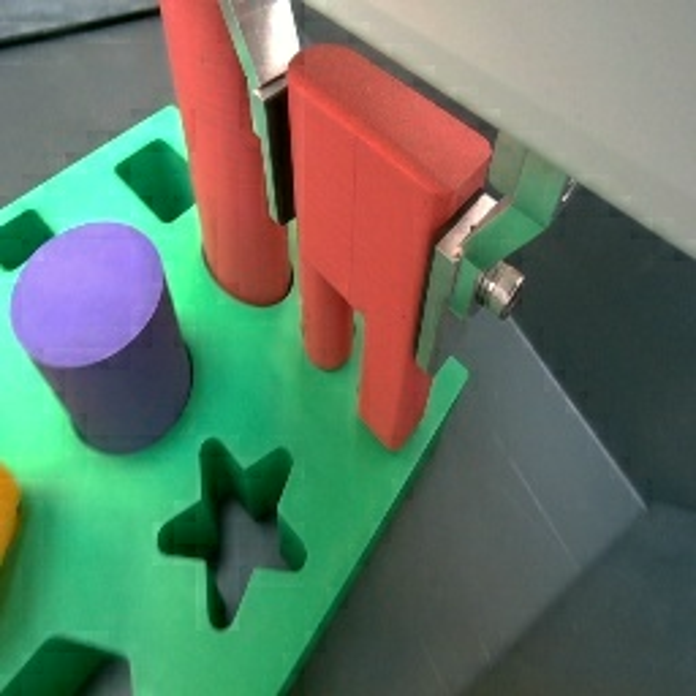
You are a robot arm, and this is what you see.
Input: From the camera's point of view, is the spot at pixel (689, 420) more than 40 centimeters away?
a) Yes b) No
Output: b
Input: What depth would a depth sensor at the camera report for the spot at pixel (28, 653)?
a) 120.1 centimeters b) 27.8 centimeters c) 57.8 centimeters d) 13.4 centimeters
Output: d
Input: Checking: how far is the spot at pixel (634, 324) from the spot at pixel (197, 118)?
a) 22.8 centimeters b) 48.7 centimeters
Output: a
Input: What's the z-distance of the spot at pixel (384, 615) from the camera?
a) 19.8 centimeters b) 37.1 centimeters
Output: a
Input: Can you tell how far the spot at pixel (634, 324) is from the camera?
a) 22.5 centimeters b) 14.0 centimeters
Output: a
